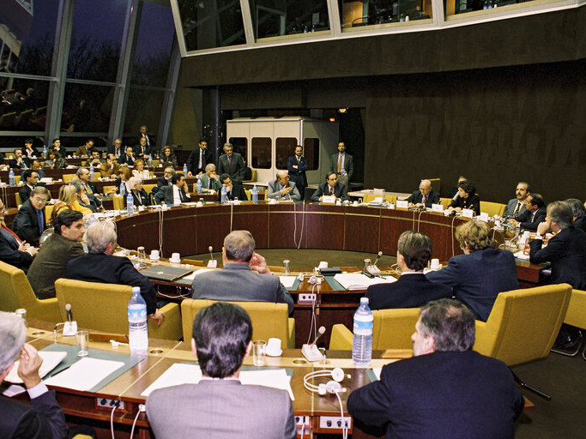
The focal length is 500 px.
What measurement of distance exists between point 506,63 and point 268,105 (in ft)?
18.3

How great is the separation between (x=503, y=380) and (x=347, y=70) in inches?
354

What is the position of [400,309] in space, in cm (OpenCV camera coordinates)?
(57, 48, 266)

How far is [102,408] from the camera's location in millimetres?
2083

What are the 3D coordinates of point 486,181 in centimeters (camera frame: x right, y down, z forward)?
(345, -68, 897)

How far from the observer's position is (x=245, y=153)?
12652 mm

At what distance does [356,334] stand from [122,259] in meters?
1.73

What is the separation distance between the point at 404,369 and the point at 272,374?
749 millimetres

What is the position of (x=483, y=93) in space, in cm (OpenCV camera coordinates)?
(337, -224, 891)

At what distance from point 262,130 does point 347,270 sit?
8.49 metres

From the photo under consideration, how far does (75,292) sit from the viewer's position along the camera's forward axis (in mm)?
3144

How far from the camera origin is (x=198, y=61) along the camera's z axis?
1232cm

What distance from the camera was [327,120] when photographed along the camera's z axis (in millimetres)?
12198

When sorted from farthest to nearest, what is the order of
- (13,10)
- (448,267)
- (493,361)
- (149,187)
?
(13,10)
(149,187)
(448,267)
(493,361)

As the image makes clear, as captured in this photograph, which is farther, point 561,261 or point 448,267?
point 561,261

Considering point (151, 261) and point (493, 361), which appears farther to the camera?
point (151, 261)

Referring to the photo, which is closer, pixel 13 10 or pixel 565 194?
pixel 565 194

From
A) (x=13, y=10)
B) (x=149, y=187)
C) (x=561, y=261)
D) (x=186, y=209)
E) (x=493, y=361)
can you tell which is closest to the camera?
(x=493, y=361)

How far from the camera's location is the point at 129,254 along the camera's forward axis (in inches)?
184

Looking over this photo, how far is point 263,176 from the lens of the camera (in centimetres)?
1237

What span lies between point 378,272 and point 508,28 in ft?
19.1

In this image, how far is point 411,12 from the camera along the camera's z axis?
9101mm

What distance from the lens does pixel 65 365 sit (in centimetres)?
224
